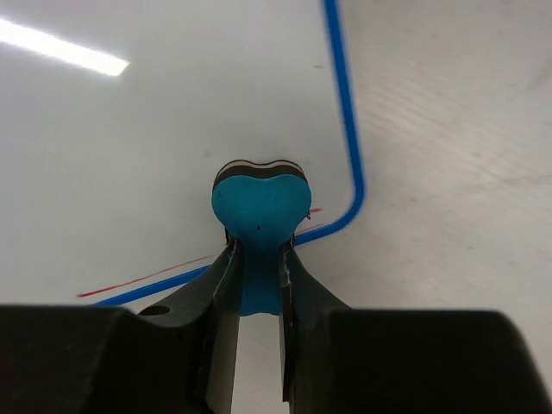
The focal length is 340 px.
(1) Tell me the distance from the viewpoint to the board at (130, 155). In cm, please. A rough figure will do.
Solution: Around 20 centimeters.
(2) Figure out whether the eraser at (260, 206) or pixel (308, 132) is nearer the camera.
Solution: The eraser at (260, 206).
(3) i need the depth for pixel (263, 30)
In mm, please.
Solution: Around 165 millimeters.
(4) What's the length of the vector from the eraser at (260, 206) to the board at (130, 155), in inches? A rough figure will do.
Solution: Around 4 inches.
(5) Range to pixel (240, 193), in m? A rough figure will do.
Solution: Around 0.13 meters.
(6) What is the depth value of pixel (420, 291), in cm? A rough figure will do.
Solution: Around 17 centimeters.
